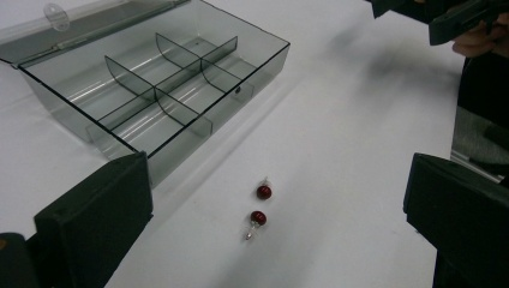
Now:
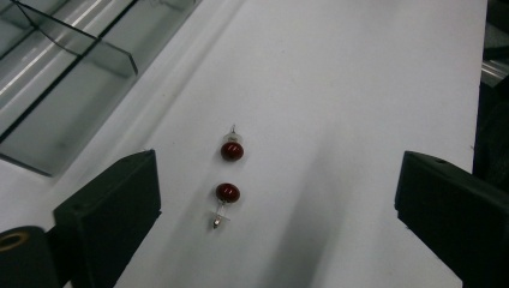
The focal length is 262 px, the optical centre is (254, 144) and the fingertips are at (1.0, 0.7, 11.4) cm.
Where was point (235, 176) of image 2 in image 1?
[265, 208]
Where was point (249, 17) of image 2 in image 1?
[283, 111]
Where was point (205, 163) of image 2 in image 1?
[244, 198]
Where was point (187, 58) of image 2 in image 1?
[240, 130]
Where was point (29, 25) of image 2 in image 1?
[153, 99]
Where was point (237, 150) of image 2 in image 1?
[267, 191]
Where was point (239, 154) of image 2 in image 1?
[269, 194]
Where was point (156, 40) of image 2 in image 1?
[224, 116]
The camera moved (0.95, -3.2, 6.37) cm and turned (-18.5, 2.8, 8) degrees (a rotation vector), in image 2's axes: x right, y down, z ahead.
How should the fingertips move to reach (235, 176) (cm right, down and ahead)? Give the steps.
In image 1: (265, 208)
Lens distortion: small
With the camera's turn undone = (265, 208) rotated by (18.5, -2.8, -8) degrees = (255, 121)
Shift in y = 121 - 176 = -55 px
Pixels from centre = 121 - 144 = -23 px
Depth = (focal length * move down - pixels from centre * move ahead) / shift = (262 * (-3.2) - (-23) * 6.37) / (-55) = (-838.4 - (-146.51)) / (-55) = -691.89 / (-55) = 12.6 cm
Right of the camera = (x - centre x) * depth / focal length = (235 - 254) * 12.6 / 262 = -0.9 cm
Down from the camera = (y - centre y) * depth / focal length = (176 - 144) * 12.6 / 262 = 1.5 cm
Offset = (right, down, depth) - fingertips = (-0.9, 1.5, 12.6) - (1.0, 0.7, 11.4) = (-1.9, 0.8, 1.2) cm
Between the fingers? maybe
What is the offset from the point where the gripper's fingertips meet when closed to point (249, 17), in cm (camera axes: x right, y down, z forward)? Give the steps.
In image 1: (283, 111)
Lens distortion: small
With the camera's turn undone = (283, 111) rotated by (18.5, -2.8, -8) degrees = (261, 15)
Shift in x = 261 - 249 = 12 px
Pixels from centre = 261 - 254 = 7 px
Depth = (focal length * move right - pixels from centre * move ahead) / shift = (262 * 0.95 - 7 * 6.37) / 12 = (248.9 - 44.59) / 12 = 204.31 / 12 = 17.0 cm
Right of the camera = (x - centre x) * depth / focal length = (249 - 254) * 17.0 / 262 = -0.3 cm
Down from the camera = (y - centre y) * depth / focal length = (17 - 144) * 17.0 / 262 = -8.2 cm
Offset = (right, down, depth) - fingertips = (-0.3, -8.2, 17.0) - (1.0, 0.7, 11.4) = (-1.3, -8.9, 5.6) cm
Between the fingers? no
